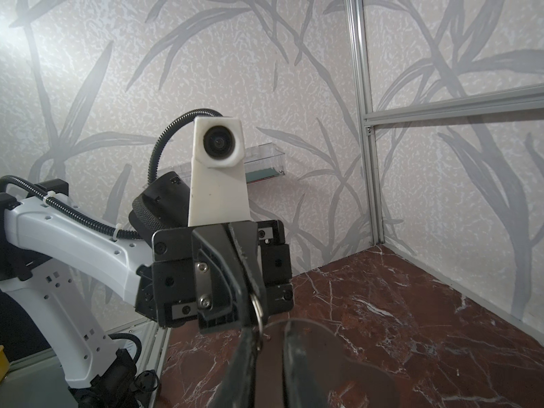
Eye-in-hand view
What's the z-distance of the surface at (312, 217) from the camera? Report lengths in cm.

Roughly 78.4 cm.

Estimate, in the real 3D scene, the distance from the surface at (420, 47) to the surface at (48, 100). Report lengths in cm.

Roughly 88.0 cm.

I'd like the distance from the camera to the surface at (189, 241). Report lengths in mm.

Roughly 158 mm.

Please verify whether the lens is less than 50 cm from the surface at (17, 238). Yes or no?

Yes.

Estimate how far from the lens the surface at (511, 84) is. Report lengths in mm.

Roughly 390 mm.

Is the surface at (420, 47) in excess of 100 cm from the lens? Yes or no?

No.

